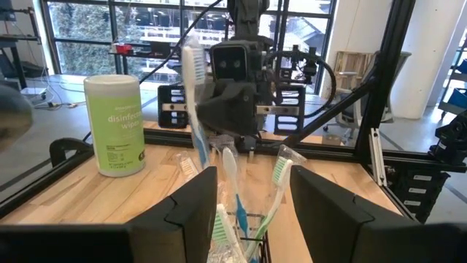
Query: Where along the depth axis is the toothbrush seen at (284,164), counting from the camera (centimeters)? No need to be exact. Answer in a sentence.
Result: Relative to the camera, the toothbrush seen at (284,164) sits at a depth of 23 cm.
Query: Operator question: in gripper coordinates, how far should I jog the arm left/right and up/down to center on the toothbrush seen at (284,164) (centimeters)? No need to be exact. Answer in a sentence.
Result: To line the gripper up with the toothbrush seen at (284,164) in its own frame, it should move 4 cm right and 5 cm down.
